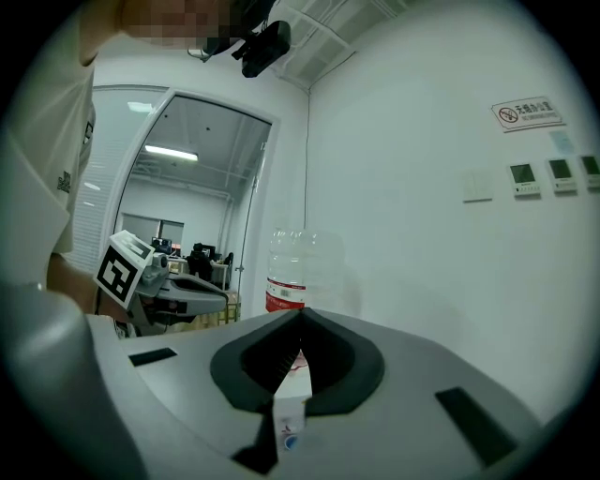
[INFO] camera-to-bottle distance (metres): 0.3
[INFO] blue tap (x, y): not visible
